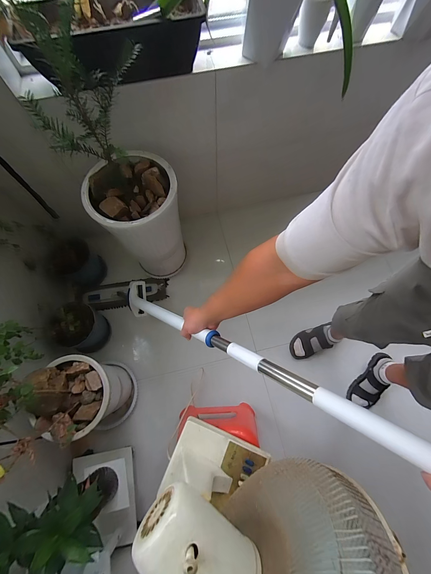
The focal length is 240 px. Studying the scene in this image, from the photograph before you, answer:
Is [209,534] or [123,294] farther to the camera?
[123,294]

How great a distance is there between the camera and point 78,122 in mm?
527

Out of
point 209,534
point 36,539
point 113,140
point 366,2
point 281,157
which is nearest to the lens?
point 209,534

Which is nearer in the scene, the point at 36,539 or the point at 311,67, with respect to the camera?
the point at 36,539

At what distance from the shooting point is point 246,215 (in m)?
1.479

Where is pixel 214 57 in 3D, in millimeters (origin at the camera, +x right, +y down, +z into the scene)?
(-5, -711, 738)

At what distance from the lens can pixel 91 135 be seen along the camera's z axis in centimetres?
56.6

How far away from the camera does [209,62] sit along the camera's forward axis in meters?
0.744

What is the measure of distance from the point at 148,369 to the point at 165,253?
1.762 ft

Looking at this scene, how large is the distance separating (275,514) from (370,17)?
120.6 cm

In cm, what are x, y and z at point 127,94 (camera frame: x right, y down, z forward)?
(-27.0, -59.1, 73.0)

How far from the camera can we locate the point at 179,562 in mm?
289

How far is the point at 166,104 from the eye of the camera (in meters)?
0.804

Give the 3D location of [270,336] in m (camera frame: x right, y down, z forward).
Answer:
(0.265, 0.235, 1.145)

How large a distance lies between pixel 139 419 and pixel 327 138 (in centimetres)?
147.2

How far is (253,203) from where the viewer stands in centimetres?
143.1

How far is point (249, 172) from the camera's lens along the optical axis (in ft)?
4.014

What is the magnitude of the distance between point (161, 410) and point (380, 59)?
1.519m

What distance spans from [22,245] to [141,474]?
978 millimetres

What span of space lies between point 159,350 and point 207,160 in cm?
91.7

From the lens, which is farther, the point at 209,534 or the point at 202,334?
the point at 202,334

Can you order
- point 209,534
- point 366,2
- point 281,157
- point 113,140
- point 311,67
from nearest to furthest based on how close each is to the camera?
point 209,534, point 366,2, point 311,67, point 113,140, point 281,157

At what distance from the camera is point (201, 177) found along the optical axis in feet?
3.917
